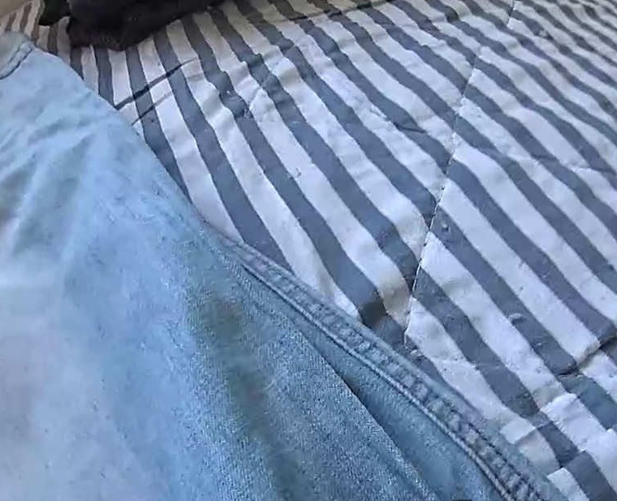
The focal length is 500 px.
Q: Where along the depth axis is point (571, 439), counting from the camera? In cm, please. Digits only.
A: 12.6
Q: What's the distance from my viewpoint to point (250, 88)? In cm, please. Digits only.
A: 25.5
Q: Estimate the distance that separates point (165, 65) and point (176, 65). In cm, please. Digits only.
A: 0.9
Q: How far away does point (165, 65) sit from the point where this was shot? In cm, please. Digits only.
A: 28.7
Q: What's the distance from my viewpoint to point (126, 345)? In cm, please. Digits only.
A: 15.0
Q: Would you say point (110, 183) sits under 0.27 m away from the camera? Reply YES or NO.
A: YES
